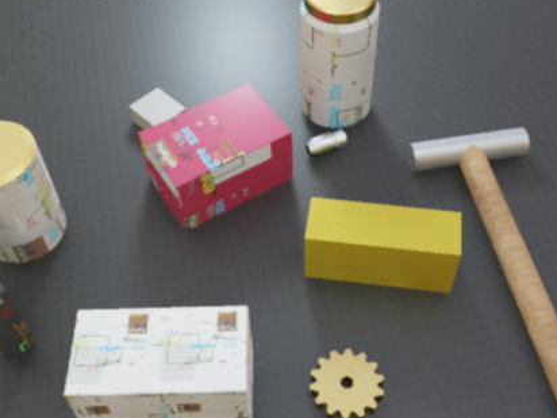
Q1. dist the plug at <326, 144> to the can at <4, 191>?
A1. 29.5 cm

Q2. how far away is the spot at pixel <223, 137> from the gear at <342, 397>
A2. 24.6 cm

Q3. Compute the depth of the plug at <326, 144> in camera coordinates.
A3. 72.7 cm

